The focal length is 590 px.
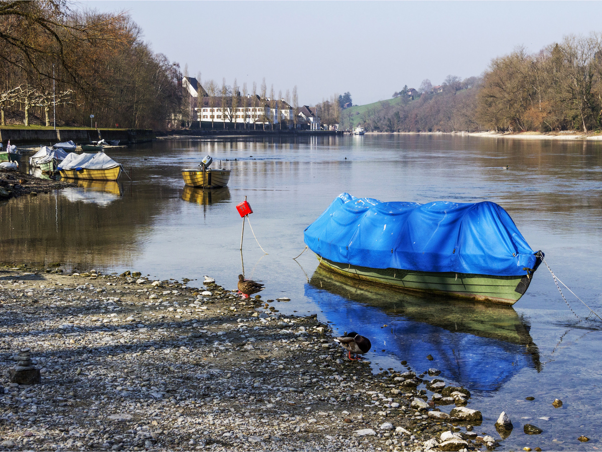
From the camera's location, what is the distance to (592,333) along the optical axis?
464 inches

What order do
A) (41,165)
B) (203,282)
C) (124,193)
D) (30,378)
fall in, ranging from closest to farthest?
1. (30,378)
2. (203,282)
3. (124,193)
4. (41,165)

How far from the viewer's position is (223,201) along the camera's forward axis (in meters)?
33.4

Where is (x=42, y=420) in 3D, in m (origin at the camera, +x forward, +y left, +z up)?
(7.14, 3.09, -2.32)

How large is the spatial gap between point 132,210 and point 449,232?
19091 millimetres

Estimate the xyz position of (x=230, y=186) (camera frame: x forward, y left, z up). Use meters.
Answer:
(40.57, 4.84, 2.67)

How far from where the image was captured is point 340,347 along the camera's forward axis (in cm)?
1079

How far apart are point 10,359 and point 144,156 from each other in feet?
211

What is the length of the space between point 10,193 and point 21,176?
23.5 feet

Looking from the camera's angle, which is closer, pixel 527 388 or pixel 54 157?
pixel 527 388

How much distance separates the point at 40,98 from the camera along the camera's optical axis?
70.7 m

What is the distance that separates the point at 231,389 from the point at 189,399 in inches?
27.1

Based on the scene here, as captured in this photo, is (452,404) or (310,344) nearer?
(452,404)

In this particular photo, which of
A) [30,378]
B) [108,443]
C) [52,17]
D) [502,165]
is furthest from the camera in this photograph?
[502,165]

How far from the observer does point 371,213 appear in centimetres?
1600

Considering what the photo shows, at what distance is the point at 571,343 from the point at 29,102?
7668 cm

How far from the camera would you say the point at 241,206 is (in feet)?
63.8

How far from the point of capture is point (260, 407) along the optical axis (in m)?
8.07

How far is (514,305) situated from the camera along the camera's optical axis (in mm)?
13830

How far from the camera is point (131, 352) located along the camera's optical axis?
984 centimetres

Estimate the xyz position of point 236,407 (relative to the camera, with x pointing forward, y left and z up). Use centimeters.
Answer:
(801, 87, -245)

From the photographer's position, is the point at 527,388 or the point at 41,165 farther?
the point at 41,165

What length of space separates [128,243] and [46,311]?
352 inches
